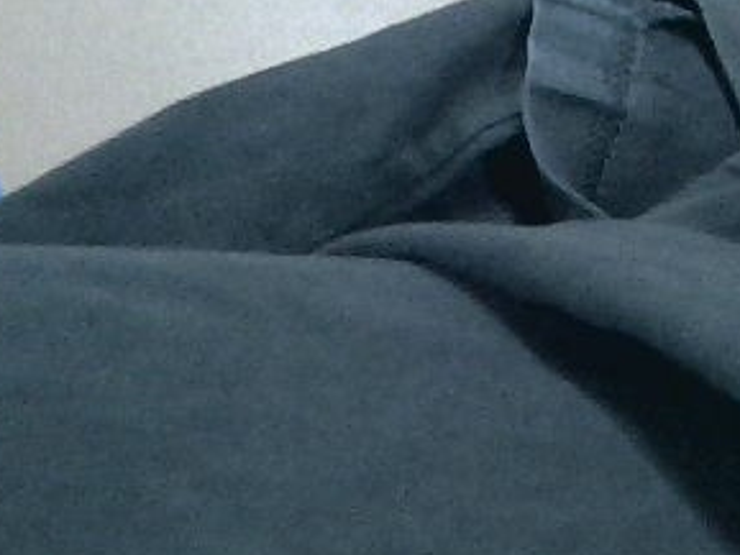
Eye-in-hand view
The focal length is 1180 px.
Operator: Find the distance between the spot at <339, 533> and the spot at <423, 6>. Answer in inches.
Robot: 6.8 inches
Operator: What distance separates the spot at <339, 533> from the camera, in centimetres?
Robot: 13.7 centimetres
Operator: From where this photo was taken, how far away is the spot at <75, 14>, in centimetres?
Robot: 28.1 centimetres
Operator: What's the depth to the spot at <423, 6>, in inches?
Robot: 11.1 inches
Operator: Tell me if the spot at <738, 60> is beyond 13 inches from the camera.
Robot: no
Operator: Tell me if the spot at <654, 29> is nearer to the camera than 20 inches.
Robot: yes
